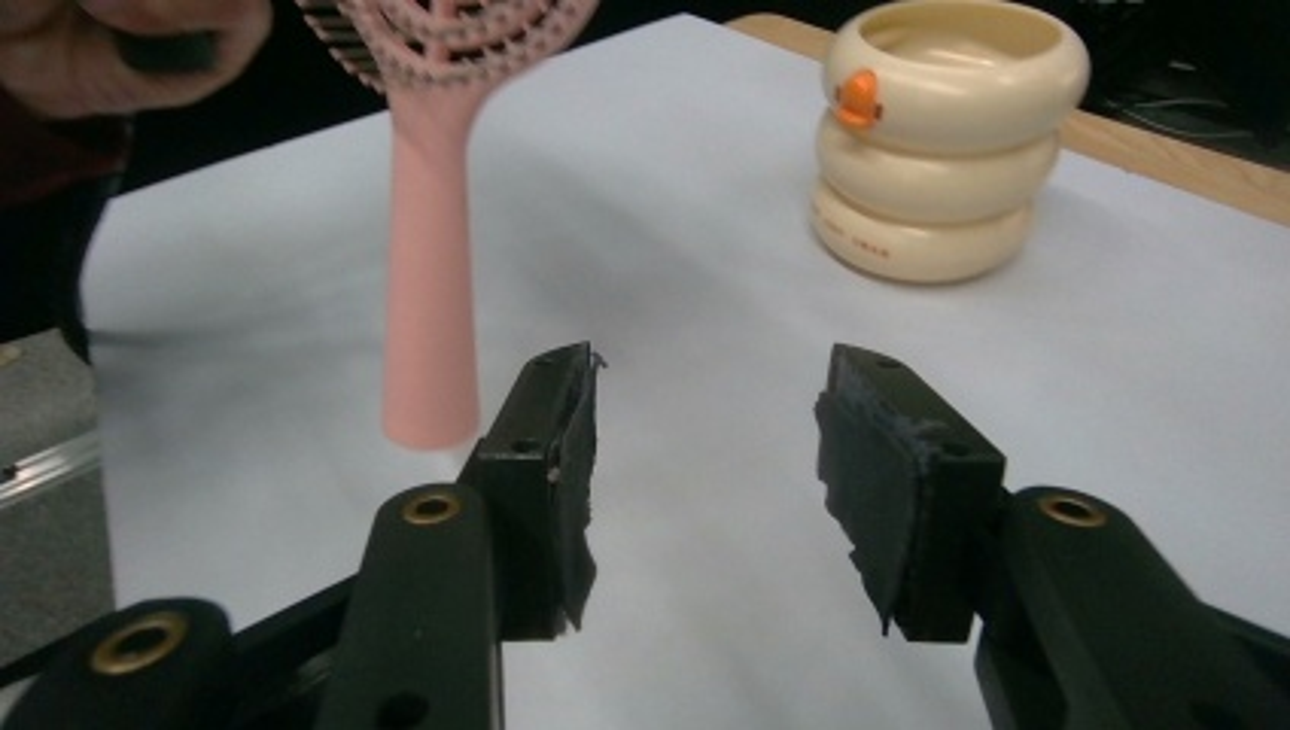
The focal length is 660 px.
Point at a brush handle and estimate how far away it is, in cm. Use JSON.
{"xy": [433, 381], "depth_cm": 19.1}
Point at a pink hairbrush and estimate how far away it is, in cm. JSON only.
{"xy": [433, 53], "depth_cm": 15.2}
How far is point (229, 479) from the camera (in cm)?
26.2
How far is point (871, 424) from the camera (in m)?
0.08
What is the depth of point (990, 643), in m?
0.07
